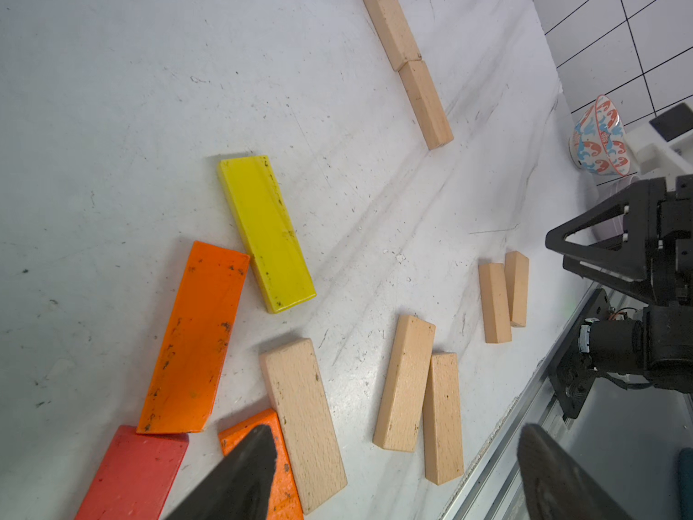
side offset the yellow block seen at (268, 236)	Left by 3 inches
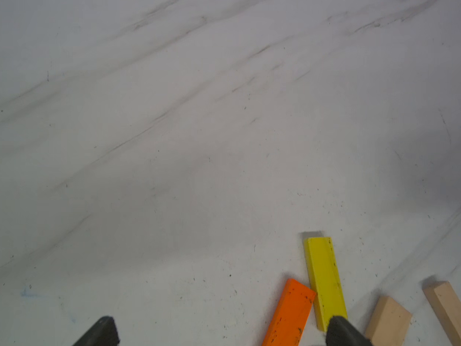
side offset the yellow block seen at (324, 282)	Right by 5 inches
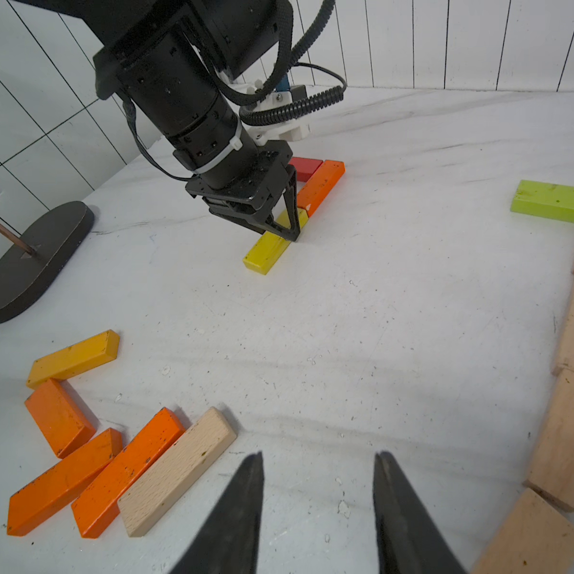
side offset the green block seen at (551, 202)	Right by 8 inches
